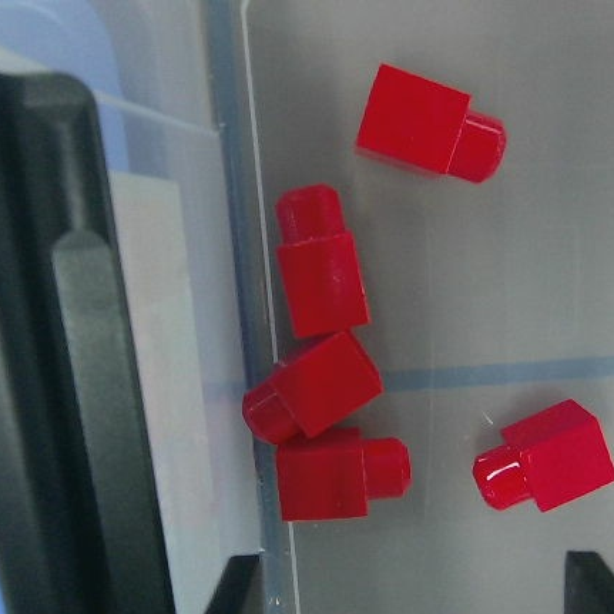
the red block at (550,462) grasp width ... 4.1 cm
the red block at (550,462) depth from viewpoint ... 28.7 cm
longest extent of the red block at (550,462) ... 5.7 cm
